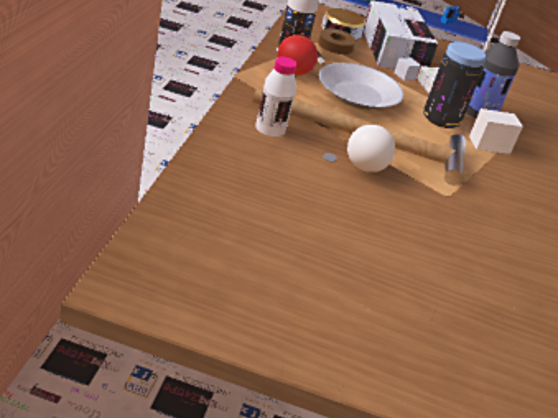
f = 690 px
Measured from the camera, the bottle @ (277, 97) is 96 centimeters away.
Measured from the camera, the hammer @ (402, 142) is 102 centimeters away.
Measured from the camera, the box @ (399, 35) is 123 centimeters away.
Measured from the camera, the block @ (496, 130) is 107 centimeters away.
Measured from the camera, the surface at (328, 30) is 130 centimeters away.
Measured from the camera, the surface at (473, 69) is 105 centimeters away.
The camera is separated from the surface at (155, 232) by 78 centimeters.
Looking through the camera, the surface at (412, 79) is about 125 centimeters away.
